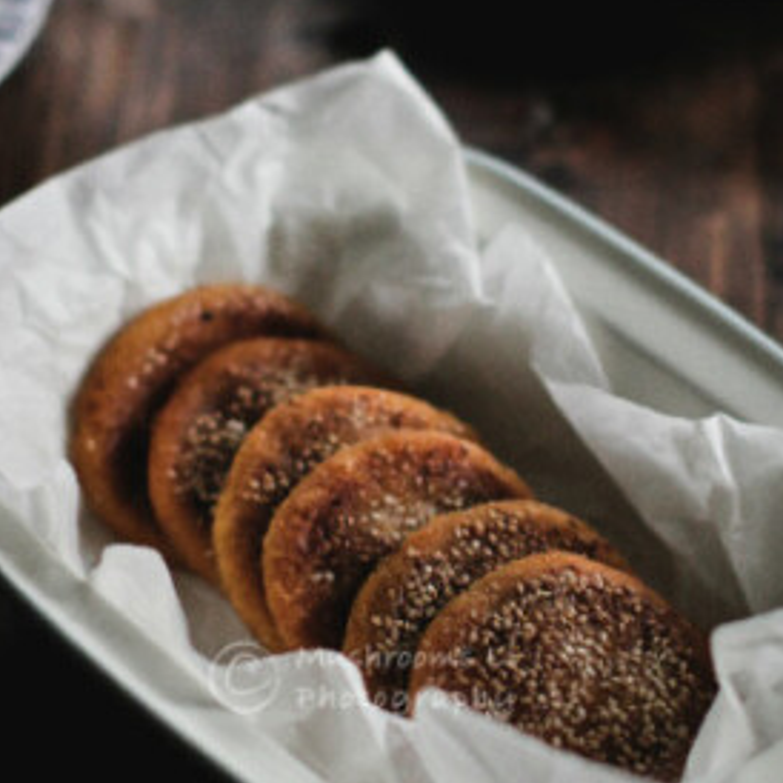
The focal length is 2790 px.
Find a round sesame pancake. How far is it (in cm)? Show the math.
Location: (575, 661)
Opposite edges: (438, 615), (707, 707)
Apparent span = √((707 − 438)² + (707 − 615)²) = 284 px
Physical span ≈ 6.6 cm
Distance from the camera = focal length × physical span / apparent span = 2790 × 6.6 / 284 = 64.8 cm
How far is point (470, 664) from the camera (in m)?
0.646
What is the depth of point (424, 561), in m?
0.666
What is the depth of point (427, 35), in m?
0.875
